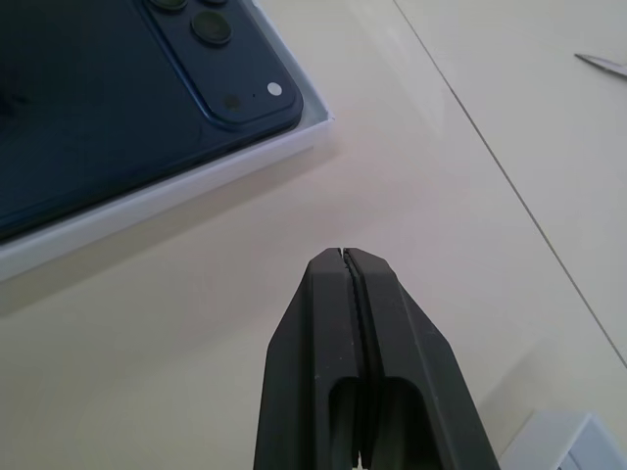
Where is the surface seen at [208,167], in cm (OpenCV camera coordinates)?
(-4.0, -2.7, 15.5)

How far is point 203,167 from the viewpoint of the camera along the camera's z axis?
0.507ft

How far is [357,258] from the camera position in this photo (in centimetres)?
8.3

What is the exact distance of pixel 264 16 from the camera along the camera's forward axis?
18.6 centimetres

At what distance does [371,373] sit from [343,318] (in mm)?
10

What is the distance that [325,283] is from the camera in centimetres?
7.5

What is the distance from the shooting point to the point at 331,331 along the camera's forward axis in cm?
6.4

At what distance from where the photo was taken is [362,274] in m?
0.08

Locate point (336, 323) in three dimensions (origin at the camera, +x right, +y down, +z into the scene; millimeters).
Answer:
(5, 15, 66)

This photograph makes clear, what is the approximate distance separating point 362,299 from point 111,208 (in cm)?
10.6

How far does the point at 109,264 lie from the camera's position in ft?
0.48

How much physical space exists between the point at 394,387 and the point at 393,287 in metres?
0.02

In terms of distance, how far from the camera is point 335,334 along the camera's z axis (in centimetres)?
6.4

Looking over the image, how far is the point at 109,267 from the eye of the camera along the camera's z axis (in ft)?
0.48

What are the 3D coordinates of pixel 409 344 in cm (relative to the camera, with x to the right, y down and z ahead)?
(1.6, 1.8, 6.3)

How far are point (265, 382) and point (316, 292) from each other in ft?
0.06
